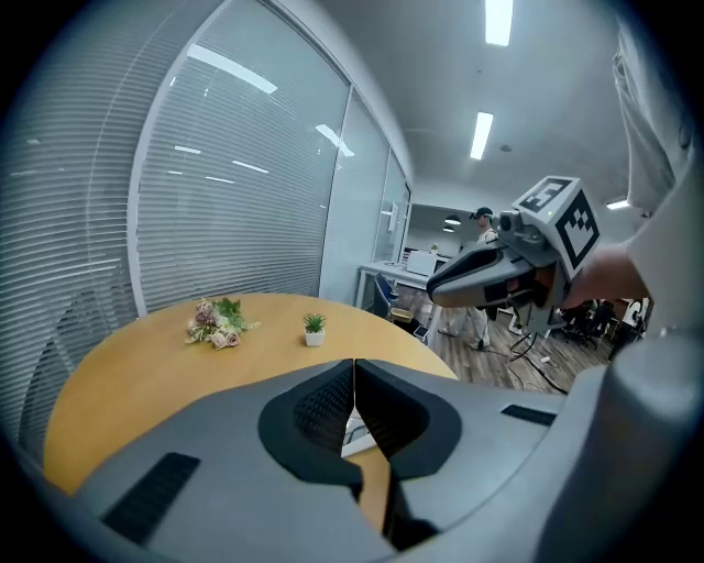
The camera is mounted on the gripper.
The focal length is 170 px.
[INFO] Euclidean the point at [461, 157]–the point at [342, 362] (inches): 180.0
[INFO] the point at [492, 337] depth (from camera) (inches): 84.3
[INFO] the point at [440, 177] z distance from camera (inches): 127.9
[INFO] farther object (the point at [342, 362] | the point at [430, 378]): point at [342, 362]
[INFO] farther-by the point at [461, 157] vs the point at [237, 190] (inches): 85.3
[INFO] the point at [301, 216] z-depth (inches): 39.4
